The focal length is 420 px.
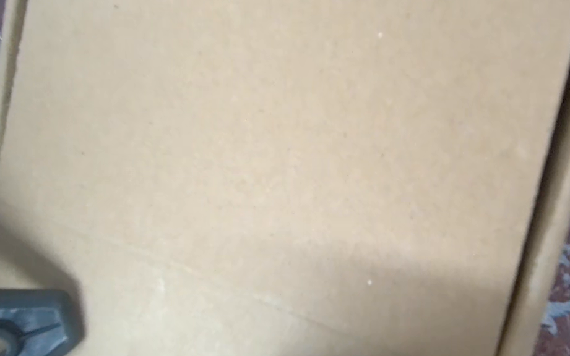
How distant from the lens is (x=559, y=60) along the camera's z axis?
7.8 cm

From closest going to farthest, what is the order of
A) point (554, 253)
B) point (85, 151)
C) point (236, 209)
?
point (554, 253), point (236, 209), point (85, 151)

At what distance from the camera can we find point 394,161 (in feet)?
0.301

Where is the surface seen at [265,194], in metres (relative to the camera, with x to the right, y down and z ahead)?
(-0.004, 0.004, 0.101)

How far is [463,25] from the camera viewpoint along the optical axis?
0.284ft

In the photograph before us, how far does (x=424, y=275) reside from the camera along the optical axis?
8.8cm

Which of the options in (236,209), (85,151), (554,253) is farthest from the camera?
(85,151)

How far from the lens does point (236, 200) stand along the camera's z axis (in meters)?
0.105

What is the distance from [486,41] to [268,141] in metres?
0.053

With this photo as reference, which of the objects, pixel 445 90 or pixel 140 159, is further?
pixel 140 159

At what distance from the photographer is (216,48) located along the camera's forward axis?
108 millimetres

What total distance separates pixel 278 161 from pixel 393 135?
0.090ft

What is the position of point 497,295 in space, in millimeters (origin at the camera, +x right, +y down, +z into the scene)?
(45, 23, 81)

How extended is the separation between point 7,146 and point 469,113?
130mm

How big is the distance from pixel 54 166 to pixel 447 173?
4.23 inches

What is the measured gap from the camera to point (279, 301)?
9.9 centimetres

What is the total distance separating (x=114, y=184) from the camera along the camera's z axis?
121 millimetres

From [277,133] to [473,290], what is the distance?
55 millimetres

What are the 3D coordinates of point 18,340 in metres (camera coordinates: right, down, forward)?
(-0.066, 0.039, 0.118)

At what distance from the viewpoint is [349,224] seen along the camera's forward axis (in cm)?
9.6

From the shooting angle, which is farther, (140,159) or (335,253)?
(140,159)

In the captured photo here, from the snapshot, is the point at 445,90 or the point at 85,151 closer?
the point at 445,90

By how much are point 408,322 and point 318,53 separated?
61 mm
